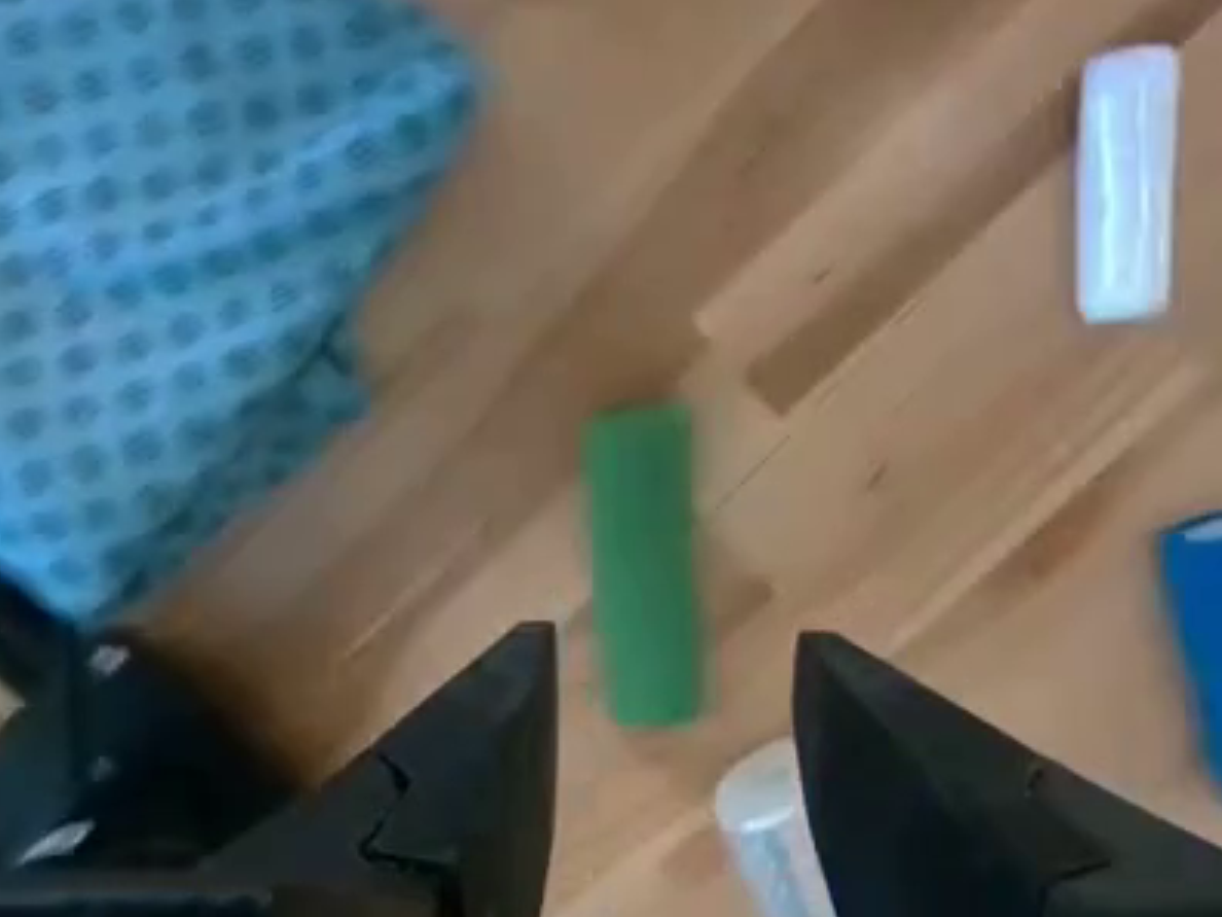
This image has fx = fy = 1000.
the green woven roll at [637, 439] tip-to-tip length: 103 mm
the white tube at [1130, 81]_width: 29 mm
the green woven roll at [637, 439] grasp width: 32 mm
